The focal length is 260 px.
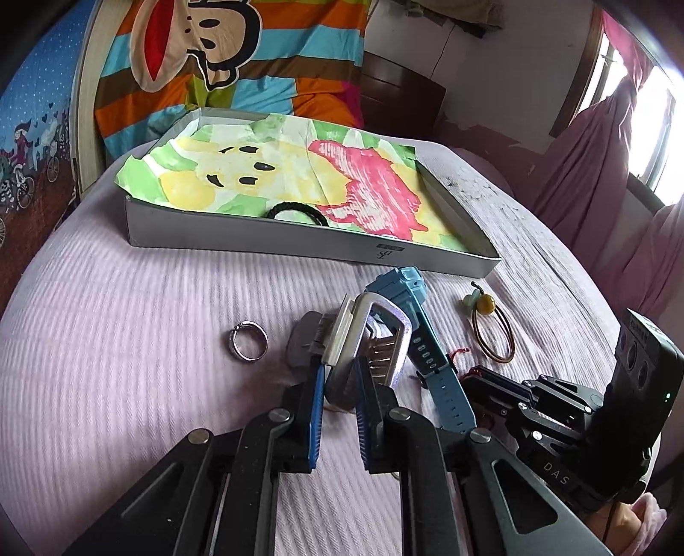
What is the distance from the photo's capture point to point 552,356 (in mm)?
204

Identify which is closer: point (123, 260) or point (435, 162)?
point (123, 260)

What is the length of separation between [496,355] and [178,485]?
0.22m

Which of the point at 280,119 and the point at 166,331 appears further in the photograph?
the point at 280,119

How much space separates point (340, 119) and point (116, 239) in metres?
1.17

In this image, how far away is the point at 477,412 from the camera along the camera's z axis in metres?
0.15

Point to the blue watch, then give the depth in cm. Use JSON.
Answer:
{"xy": [421, 325], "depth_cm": 14.2}

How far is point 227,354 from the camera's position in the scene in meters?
0.11

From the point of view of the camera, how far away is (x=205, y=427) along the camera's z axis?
0.287 feet

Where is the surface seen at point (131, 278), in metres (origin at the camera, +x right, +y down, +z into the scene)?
(-0.110, -0.011, 0.108)

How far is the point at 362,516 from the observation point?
0.08 metres

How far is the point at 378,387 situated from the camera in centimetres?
9.5

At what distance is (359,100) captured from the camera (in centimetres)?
115.6

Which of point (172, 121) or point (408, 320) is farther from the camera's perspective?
point (172, 121)

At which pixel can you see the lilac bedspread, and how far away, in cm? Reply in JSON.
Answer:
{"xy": [128, 342], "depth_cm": 8.9}

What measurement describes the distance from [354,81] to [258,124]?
4.000 feet

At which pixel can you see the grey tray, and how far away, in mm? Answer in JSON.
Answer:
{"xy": [299, 244], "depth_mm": 164}

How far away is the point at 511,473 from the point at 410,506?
1.25 inches

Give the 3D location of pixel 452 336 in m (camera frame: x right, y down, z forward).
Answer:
(0.086, 0.029, 0.185)

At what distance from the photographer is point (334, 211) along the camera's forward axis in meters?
0.23
